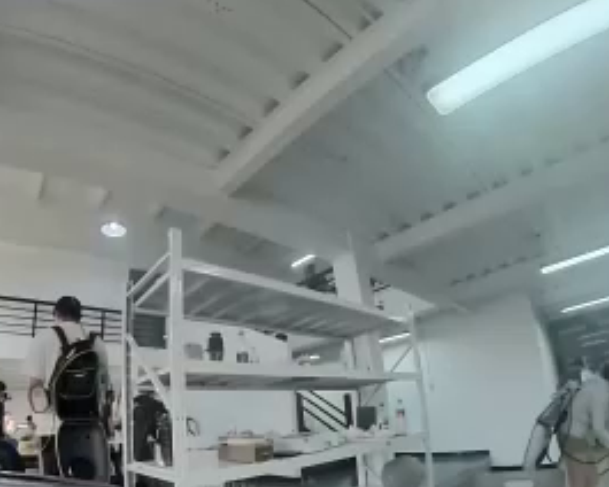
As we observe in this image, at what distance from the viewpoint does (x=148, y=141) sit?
2.220m

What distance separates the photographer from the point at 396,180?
9.898ft

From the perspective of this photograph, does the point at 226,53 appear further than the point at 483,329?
No

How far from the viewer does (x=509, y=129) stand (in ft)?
8.321

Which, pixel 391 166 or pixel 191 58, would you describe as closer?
pixel 191 58

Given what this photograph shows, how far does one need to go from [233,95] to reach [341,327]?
70.92 inches

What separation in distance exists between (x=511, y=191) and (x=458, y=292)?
264.6 cm

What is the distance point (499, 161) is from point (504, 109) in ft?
2.002

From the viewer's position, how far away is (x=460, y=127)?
99.01 inches

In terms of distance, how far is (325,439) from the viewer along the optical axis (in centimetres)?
169.0

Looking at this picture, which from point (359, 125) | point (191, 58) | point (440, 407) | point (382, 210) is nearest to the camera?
point (191, 58)

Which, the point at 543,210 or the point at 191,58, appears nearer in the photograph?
the point at 191,58

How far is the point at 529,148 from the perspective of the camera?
2.719m

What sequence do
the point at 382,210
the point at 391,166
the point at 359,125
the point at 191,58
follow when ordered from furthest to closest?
1. the point at 382,210
2. the point at 391,166
3. the point at 359,125
4. the point at 191,58

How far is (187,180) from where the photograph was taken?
235.5 cm

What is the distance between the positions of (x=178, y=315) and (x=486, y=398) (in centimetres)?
612.1

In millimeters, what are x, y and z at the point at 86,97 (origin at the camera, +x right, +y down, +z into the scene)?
(-1204, -931, 1806)

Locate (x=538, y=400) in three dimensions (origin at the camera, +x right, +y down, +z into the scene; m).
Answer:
(4.040, 2.308, 5.006)

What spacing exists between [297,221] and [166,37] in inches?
70.21

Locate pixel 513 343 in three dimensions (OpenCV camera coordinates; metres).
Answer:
(3.692, 1.510, 5.600)

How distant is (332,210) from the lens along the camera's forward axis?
3316mm

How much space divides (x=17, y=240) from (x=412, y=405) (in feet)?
29.877

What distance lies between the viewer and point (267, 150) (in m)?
2.188
